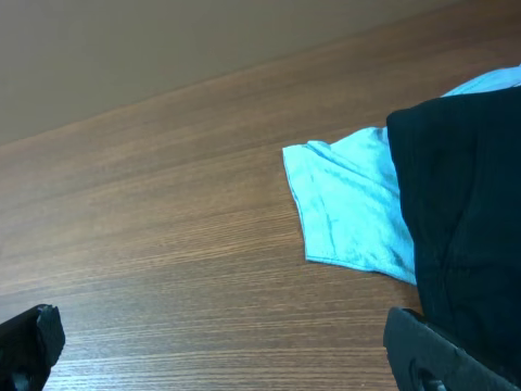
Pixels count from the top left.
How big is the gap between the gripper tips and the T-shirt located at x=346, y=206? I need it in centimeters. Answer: ~22.9 centimeters
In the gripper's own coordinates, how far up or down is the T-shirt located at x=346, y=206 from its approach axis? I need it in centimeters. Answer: 6.2 centimeters down
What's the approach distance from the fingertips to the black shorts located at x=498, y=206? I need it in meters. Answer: ~0.130 meters
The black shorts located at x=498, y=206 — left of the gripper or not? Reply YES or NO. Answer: NO
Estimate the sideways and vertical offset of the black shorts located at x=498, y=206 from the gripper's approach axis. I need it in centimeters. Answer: 17.6 centimeters right, 2.9 centimeters down
